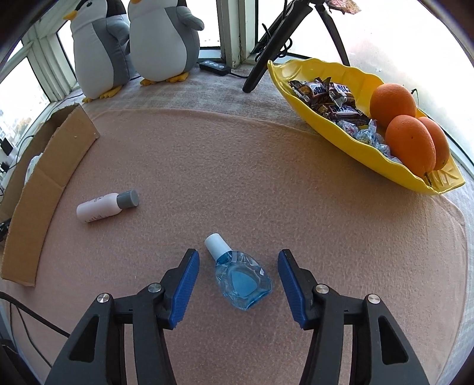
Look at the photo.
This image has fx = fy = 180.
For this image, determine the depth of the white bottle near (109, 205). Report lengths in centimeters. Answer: About 13.4 cm
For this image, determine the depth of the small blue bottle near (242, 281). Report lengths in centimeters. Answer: About 10.8 cm
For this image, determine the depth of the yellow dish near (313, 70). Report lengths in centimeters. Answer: About 18.5 cm
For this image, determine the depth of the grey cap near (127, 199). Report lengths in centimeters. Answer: About 13.7 cm
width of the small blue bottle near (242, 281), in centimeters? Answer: About 2.8 cm
